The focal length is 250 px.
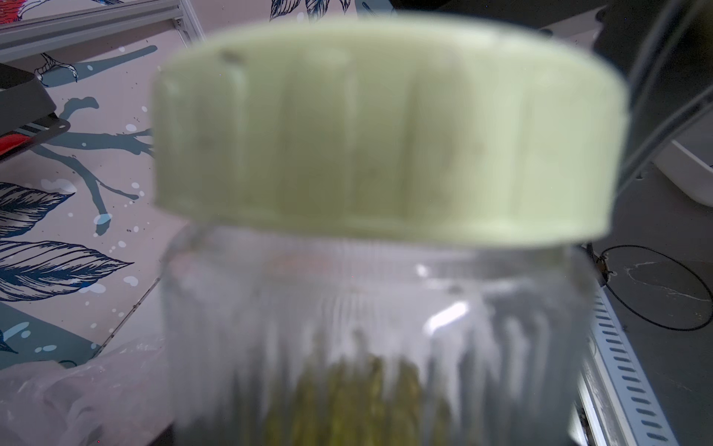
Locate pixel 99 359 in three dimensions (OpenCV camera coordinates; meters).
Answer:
(-0.166, 0.086, 0.162)

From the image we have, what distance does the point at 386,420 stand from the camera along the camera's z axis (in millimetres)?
63

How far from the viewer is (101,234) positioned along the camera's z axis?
0.50 m

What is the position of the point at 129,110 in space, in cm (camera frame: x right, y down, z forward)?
(-48.2, -21.5, 53.5)

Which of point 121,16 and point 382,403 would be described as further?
point 121,16

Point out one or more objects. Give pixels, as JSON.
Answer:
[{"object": "jar", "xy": [366, 327]}]

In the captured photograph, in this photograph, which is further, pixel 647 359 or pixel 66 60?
pixel 66 60

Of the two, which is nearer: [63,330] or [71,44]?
[71,44]

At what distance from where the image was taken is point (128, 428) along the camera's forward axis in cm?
14.5

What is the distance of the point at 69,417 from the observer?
0.13m

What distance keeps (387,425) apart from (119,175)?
69.4cm

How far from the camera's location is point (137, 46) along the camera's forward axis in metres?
0.54

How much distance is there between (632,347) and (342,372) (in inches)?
18.12

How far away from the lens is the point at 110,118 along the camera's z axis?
0.50m

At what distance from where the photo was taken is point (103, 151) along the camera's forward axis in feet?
1.63

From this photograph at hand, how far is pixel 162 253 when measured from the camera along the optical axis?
0.61 meters

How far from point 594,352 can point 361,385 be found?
0.41 m

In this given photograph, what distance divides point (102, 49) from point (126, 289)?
45.2 cm
